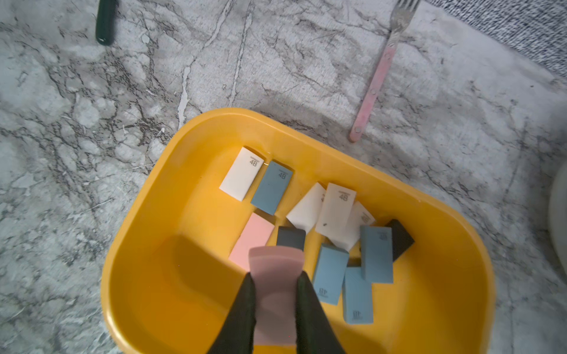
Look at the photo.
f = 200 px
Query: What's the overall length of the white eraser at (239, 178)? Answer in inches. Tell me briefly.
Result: 1.7 inches, roughly.
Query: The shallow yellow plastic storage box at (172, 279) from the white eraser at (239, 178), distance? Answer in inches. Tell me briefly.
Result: Roughly 4.0 inches in a straight line.
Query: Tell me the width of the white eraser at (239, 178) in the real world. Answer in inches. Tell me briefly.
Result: The white eraser at (239, 178): about 1.0 inches.
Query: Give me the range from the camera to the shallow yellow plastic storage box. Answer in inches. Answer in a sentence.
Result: That's 6.9 inches.
